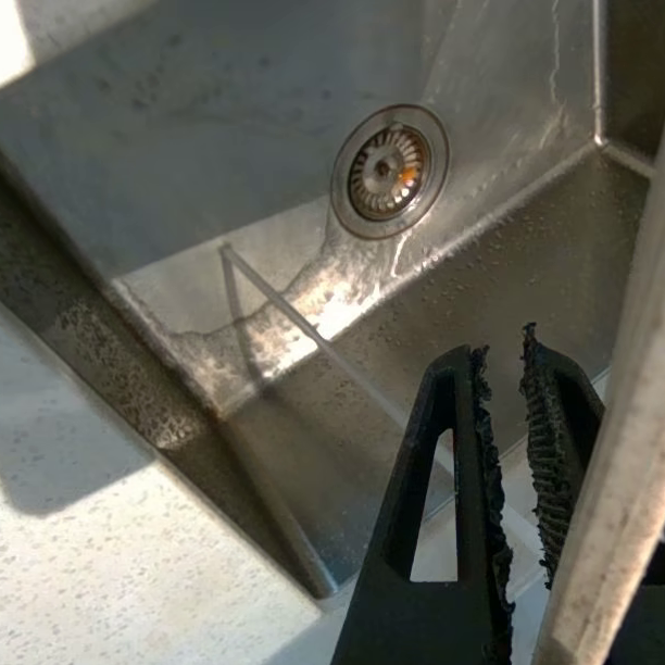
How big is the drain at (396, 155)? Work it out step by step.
True size ≈ 11.6 cm
Opposite edges: (360, 236), (419, 107)
Size in the image = sqrt((419 - 360)^2 + (236 - 107)^2) = 142 px
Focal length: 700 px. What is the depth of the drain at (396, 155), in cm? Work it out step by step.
Distance = focal length * true size / size in the image = 700 * 11.6 / 142 = 57.2 cm
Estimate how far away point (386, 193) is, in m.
0.595
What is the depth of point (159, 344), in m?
0.534
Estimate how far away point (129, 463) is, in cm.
30.5
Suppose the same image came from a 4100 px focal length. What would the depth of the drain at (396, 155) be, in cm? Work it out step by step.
Distance = focal length * true size / size in the image = 4100 * 11.6 / 142 = 334.9 cm
